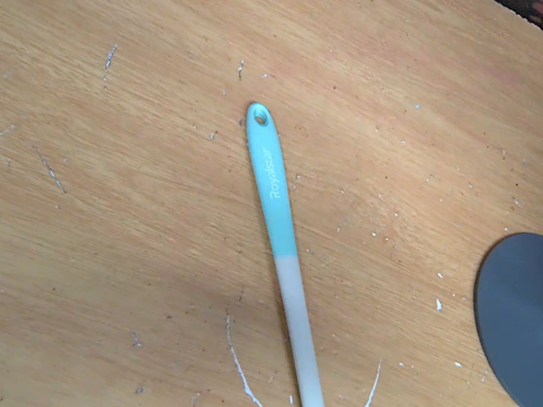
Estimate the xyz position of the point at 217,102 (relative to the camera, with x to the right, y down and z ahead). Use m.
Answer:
(-0.035, -0.064, 0.291)

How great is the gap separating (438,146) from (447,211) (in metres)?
0.056

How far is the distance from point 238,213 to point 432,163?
0.162 m

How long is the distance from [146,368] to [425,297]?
17.6cm

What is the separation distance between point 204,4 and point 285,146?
127 millimetres

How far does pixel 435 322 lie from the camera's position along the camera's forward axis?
0.250 m

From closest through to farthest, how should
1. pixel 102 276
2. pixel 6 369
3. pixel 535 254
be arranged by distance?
pixel 6 369 → pixel 102 276 → pixel 535 254

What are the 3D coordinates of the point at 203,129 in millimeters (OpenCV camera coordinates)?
(-42, -44, 279)

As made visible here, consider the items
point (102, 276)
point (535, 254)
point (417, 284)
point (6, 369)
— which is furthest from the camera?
point (535, 254)

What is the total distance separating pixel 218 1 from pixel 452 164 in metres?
0.220

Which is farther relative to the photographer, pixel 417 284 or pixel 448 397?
pixel 417 284

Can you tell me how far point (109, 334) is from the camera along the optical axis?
0.696ft

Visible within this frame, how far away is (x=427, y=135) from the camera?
322 millimetres

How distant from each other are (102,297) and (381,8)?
1.077 ft

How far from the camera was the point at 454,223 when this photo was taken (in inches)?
11.39

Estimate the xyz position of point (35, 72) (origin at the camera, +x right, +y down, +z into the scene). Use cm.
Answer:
(-14.0, -7.2, 27.2)

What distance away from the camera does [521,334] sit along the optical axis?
256mm

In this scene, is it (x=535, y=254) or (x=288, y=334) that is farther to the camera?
(x=535, y=254)

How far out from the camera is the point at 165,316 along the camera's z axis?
0.221m

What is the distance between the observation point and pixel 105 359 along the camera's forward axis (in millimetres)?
207

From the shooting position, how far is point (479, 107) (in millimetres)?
351

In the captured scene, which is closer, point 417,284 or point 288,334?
point 288,334

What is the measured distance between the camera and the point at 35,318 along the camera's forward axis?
21.0 centimetres
